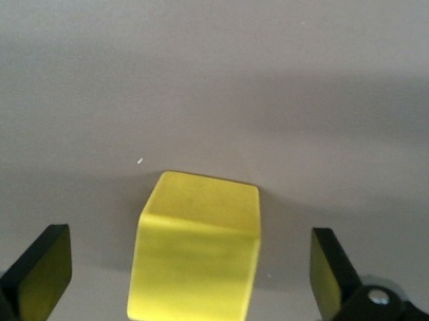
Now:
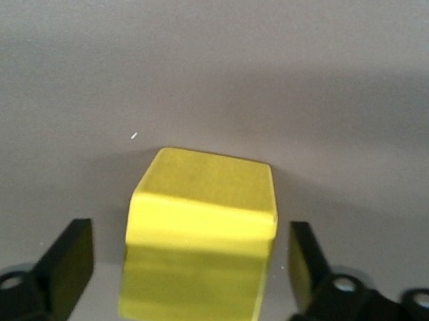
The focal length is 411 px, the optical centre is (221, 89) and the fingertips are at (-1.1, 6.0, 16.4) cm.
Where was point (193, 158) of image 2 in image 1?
[191, 182]
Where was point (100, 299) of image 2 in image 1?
[109, 303]
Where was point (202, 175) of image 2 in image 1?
[198, 198]
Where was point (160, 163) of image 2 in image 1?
[163, 186]
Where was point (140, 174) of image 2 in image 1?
[145, 196]
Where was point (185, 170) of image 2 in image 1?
[184, 193]
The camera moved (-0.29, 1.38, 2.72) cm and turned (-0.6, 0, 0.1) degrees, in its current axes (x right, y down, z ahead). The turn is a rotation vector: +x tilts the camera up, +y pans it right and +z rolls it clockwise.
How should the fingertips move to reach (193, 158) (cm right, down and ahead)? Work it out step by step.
In image 1: (191, 182)
Lens distortion: small
Corrected for the turn = (191, 182) rotated by (0.6, 0, -0.1) degrees = (191, 178)
Shift in y = 178 - 158 = 20 px
Pixels from centre = 178 - 89 = 89 px
Depth = (focal length × move down - pixels from centre × move ahead) / shift = (411 × 1.38 - 89 × 2.72) / 20 = (567.18 - 242.08) / 20 = 325.1 / 20 = 16.3 cm
Right of the camera = (x - centre x) × depth / focal length = (193 - 221) × 16.3 / 411 = -1.1 cm
Down from the camera = (y - centre y) × depth / focal length = (158 - 89) × 16.3 / 411 = 2.7 cm
From the fingertips = (right, down, depth) - fingertips = (-1.1, 2.7, 16.3) - (-1.1, 6.0, 16.4) = (0.0, -3.3, -0.1) cm
Between the fingers? no
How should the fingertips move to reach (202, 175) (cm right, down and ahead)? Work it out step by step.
In image 1: (198, 198)
Lens distortion: small
Corrected for the turn = (198, 198) rotated by (0.6, 0, -0.1) degrees = (198, 193)
Shift in y = 193 - 175 = 18 px
Pixels from centre = 193 - 89 = 104 px
Depth = (focal length × move down - pixels from centre × move ahead) / shift = (411 × 1.38 - 104 × 2.72) / 18 = (567.18 - 282.88) / 18 = 284.3 / 18 = 15.8 cm
Right of the camera = (x - centre x) × depth / focal length = (202 - 221) × 15.8 / 411 = -0.7 cm
Down from the camera = (y - centre y) × depth / focal length = (175 - 89) × 15.8 / 411 = 3.3 cm
From the fingertips = (right, down, depth) - fingertips = (-0.7, 3.3, 15.8) - (-1.1, 6.0, 16.4) = (0.4, -2.7, -0.6) cm
Between the fingers? no
